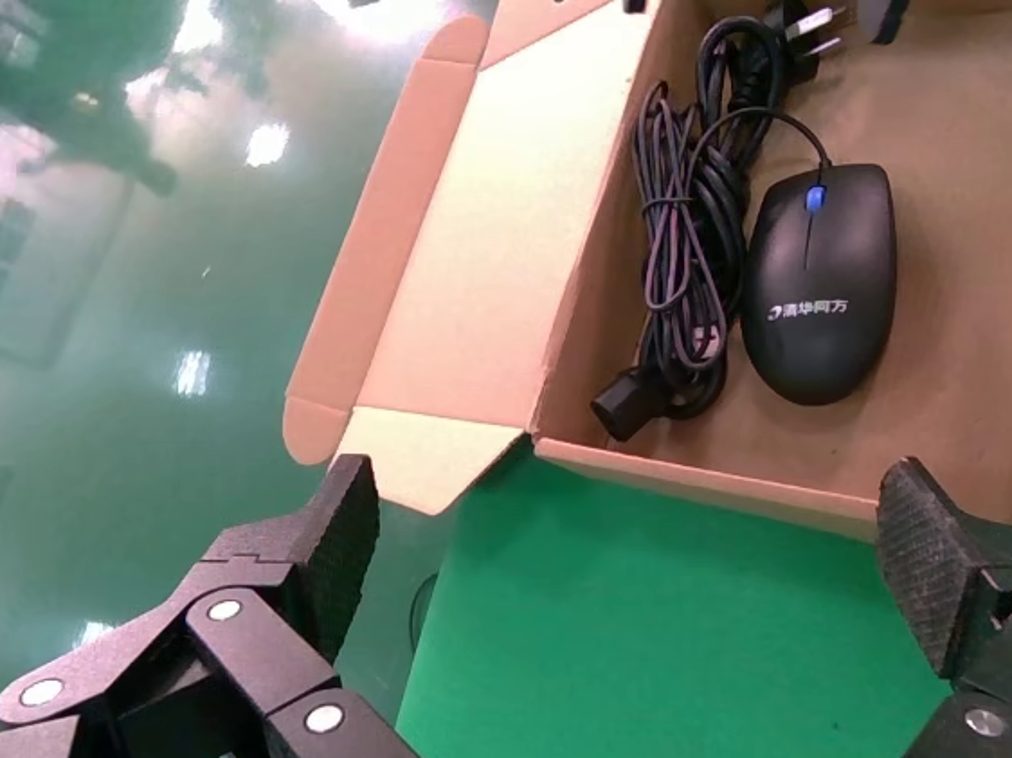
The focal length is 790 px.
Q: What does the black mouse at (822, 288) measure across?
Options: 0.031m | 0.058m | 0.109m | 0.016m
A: 0.058m
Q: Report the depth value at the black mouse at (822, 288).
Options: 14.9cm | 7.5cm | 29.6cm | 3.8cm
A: 29.6cm
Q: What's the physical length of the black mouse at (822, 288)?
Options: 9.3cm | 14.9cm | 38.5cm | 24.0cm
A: 9.3cm
